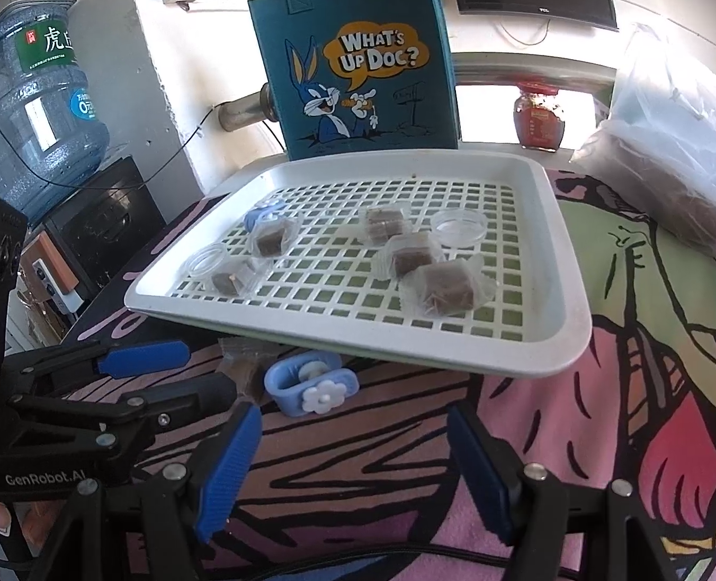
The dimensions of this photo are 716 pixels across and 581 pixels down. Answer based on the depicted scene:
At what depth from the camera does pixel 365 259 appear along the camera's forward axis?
0.222m

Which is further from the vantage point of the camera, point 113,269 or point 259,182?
point 113,269

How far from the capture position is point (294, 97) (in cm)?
41.1

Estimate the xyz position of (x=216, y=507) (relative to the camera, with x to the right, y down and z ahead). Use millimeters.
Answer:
(-37, 56, 65)

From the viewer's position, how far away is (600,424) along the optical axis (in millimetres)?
109

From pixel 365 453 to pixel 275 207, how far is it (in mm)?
226

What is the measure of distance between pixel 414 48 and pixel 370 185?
0.214 m

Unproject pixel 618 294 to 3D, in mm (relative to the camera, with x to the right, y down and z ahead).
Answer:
(169, -2, 161)

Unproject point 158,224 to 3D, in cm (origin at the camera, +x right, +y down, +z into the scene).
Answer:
(-36.5, -13.0, 50.9)

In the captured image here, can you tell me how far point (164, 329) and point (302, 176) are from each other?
231 millimetres

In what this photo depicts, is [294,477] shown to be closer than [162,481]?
No

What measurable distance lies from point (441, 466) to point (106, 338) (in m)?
0.303

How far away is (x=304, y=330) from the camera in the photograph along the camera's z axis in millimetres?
141

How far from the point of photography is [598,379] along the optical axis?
0.412 feet

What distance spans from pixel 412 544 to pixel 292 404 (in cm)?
8.2

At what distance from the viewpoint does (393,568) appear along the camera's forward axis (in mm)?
87

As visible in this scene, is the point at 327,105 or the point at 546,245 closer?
the point at 546,245

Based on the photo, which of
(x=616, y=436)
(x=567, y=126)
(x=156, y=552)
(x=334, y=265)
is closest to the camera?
(x=156, y=552)

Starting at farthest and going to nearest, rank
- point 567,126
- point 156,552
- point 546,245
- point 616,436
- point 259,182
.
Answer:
point 567,126 → point 259,182 → point 546,245 → point 616,436 → point 156,552

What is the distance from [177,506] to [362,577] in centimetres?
7.8

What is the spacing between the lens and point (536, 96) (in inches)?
13.79

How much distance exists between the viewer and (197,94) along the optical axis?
1.520 feet

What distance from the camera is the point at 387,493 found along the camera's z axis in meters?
0.113
